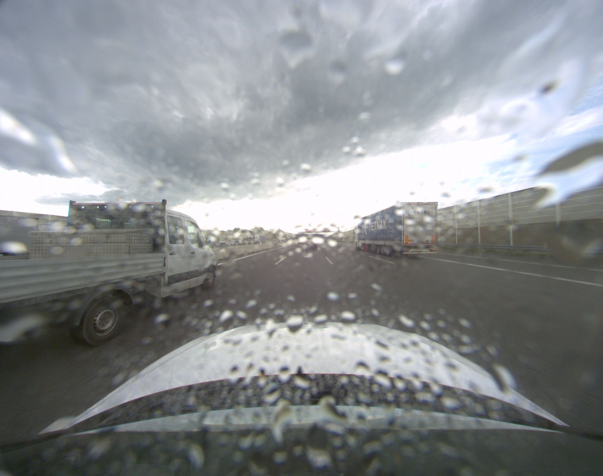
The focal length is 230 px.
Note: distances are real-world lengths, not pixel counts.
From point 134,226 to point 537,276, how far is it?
12648 millimetres

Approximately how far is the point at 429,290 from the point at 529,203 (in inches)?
840

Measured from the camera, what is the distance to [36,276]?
253 cm

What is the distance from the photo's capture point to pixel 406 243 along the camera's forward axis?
15.0 meters

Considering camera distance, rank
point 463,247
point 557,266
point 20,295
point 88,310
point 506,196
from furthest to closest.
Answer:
point 463,247, point 506,196, point 557,266, point 88,310, point 20,295

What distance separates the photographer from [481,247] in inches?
995

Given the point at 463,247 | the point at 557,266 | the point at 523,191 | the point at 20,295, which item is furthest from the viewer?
the point at 463,247

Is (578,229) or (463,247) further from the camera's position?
(463,247)

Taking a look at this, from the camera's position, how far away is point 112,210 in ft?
12.4

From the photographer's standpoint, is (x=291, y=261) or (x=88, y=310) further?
(x=291, y=261)

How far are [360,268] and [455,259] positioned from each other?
875cm

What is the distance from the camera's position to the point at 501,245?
20.5 m

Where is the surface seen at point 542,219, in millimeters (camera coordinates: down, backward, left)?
(-1383, -18670, -19618)

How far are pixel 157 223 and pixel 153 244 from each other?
1.68 ft

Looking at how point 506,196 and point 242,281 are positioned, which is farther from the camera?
point 506,196

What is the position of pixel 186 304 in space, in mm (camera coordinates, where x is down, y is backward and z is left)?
(1599, -5399, 2844)

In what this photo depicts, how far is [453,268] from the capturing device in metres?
10.7

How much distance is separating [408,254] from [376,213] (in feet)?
24.2

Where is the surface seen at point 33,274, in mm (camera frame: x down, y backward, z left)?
(414, -2489, 3003)

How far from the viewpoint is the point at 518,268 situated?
10529mm

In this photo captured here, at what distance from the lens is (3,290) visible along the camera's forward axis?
2.24 metres

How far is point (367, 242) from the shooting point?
24910 mm

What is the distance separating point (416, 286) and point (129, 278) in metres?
7.12
